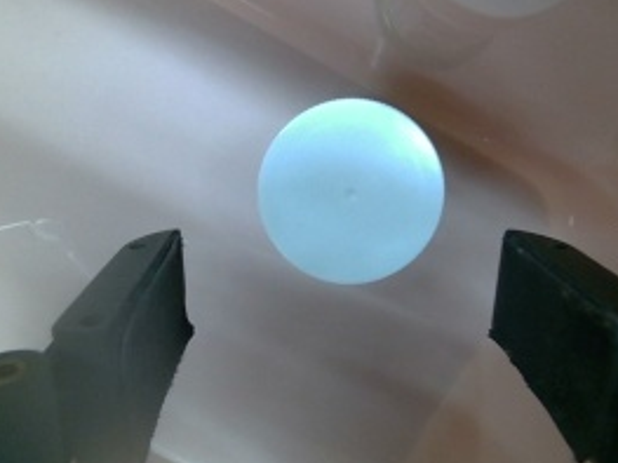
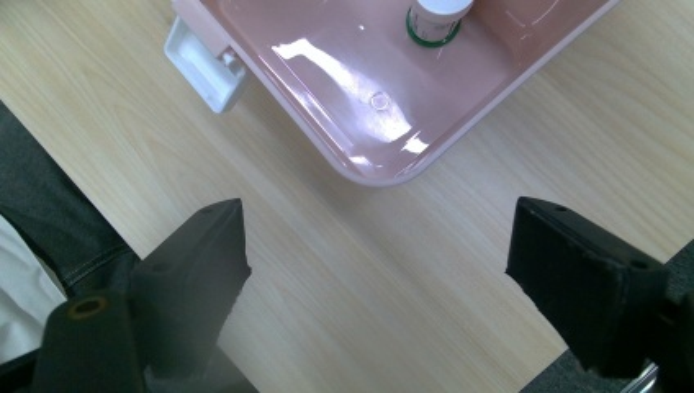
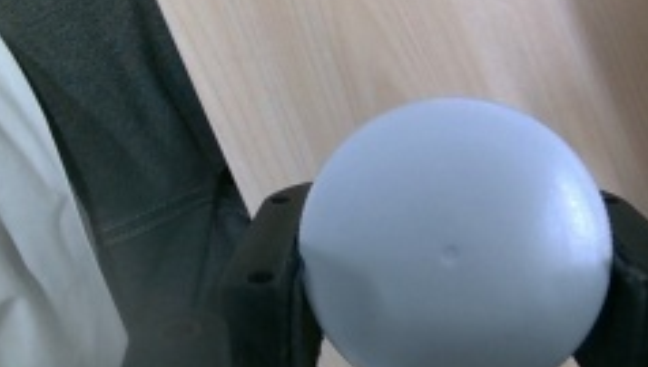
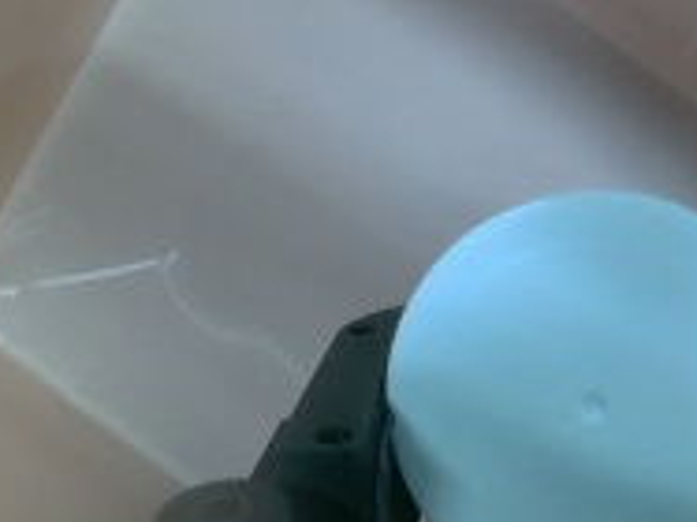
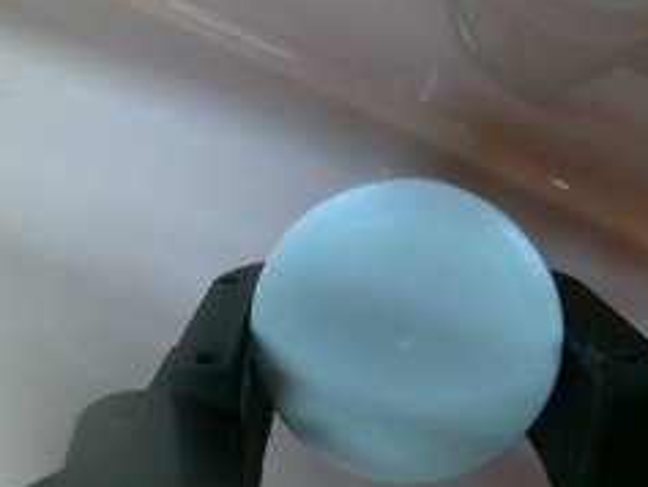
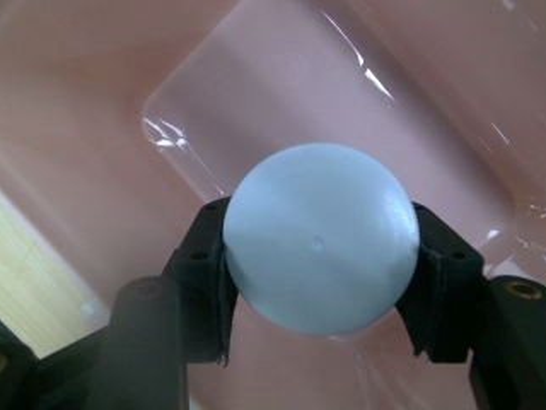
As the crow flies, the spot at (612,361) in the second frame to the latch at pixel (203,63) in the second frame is 19.0 cm.
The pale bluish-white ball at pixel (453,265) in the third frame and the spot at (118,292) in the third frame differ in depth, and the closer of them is the pale bluish-white ball at pixel (453,265) in the third frame.
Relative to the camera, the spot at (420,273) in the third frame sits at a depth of 7.9 cm.
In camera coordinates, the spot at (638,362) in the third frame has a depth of 7.1 cm.
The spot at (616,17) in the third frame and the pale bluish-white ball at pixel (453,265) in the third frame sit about 16.9 cm from each other.
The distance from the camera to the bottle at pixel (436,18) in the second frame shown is 21.6 cm.
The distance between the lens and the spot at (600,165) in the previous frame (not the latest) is 13.6 cm.
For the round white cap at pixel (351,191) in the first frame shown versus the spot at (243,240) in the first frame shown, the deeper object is the spot at (243,240) in the first frame shown.
